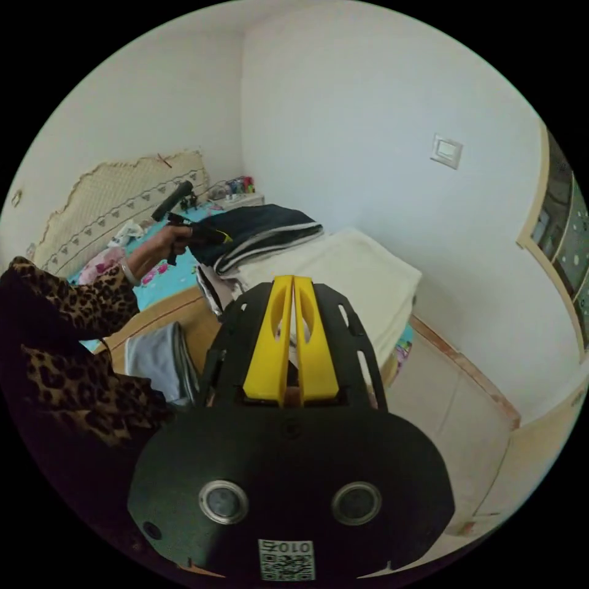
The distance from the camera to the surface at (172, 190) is 132.4 cm.
